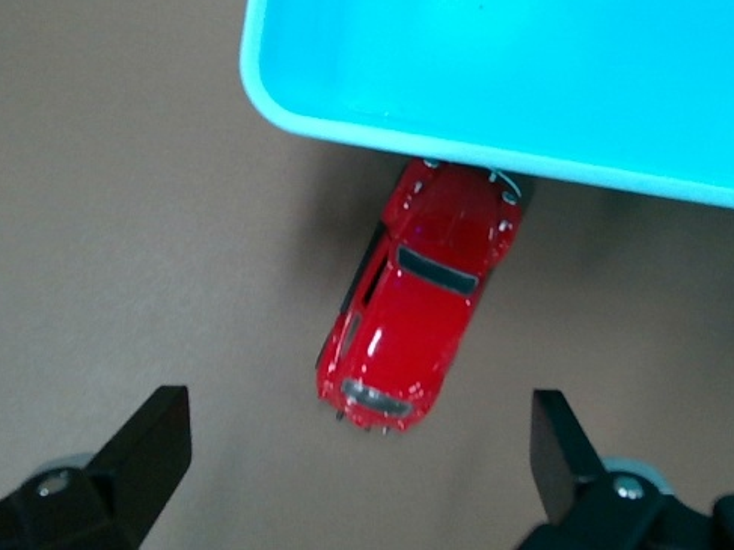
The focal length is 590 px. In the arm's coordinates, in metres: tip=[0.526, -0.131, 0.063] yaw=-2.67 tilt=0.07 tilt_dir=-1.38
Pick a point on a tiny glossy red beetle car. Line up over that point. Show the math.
Tiny glossy red beetle car: at (424, 311)
Going straight down, the gripper lands at: (370, 355)
Gap right in the picture ~ 0.019 m
Gap up in the picture ~ 0.015 m
Picture right, in the arm's axes = (cos(yaw), sin(yaw)) = (cos(-2.67), sin(-2.67)) = (-0.891, -0.454)
Picture up, in the arm's axes = (-sin(yaw), cos(yaw)) = (0.454, -0.891)
Move = gap right * picture right + gap up * picture up = 0.019 * (-0.891, -0.454) + 0.015 * (0.454, -0.891) = (-0.010, -0.022) m
New position = tip + move = (0.526, -0.131) + (-0.010, -0.022) = (0.516, -0.153) m
Length of the move = sqrt((-0.010)**2 + (-0.022)**2) = 0.024 m
Lined up before moving (within 0.02 m)? 0.024 >= 0.02, so no
